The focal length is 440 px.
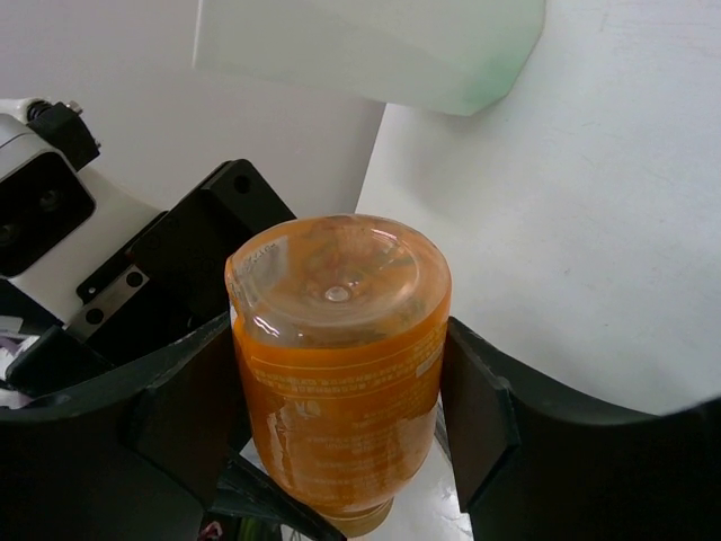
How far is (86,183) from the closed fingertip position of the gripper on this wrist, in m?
0.114

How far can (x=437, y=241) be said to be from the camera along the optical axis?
52.9 cm

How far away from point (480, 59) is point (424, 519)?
478mm

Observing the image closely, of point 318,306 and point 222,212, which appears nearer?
point 318,306

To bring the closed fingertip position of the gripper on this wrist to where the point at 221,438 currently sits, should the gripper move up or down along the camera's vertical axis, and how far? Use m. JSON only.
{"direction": "down", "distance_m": 0.028}

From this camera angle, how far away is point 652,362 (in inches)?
11.07

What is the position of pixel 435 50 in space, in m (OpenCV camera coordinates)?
(0.063, -0.193, 0.373)

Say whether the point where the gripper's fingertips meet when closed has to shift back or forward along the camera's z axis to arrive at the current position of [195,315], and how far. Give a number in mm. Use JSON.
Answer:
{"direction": "forward", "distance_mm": 43}

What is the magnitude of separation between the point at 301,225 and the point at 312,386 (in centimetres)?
5.7

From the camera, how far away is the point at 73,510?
6.4cm

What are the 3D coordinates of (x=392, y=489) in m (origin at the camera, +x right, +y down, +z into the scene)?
(0.009, 0.062, 0.127)

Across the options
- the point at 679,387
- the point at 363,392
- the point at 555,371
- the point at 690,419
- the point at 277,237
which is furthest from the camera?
the point at 555,371

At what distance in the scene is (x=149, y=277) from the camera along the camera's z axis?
0.599 feet

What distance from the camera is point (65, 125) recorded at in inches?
6.02

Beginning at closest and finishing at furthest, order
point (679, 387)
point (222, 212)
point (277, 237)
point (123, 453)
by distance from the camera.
point (123, 453), point (277, 237), point (222, 212), point (679, 387)

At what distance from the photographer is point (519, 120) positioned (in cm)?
41.9

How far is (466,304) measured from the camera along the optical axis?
1.521 ft

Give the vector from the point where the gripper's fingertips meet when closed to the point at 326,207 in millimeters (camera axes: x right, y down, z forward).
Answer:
(-58, -145, 670)

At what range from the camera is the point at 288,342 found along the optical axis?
0.341ft

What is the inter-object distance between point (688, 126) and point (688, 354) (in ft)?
0.469

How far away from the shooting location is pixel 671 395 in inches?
10.57

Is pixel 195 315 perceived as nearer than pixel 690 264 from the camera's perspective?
Yes

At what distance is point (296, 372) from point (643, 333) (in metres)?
0.274

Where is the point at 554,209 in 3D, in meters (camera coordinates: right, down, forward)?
(0.163, -0.057, 0.369)

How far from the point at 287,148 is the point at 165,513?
718mm

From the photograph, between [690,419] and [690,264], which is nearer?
[690,419]

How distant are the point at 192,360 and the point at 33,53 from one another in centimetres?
70.5
